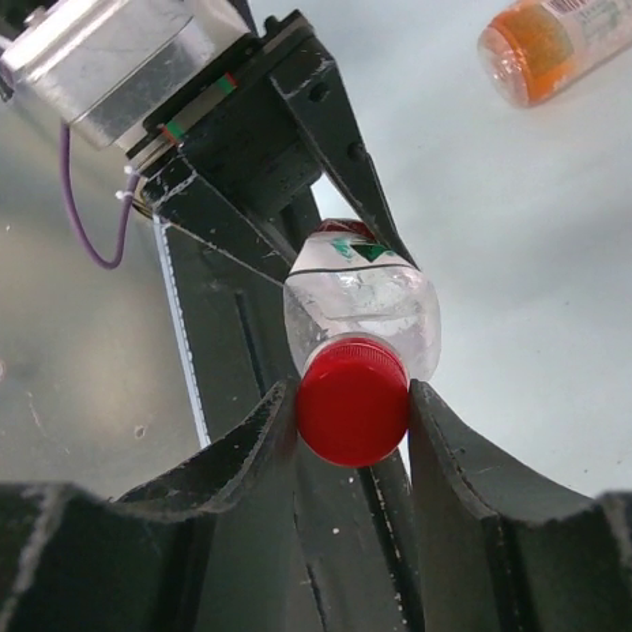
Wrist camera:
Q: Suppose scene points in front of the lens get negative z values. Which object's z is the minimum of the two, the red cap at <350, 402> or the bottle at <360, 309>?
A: the bottle
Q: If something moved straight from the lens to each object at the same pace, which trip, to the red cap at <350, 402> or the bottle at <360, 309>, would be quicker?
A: the red cap
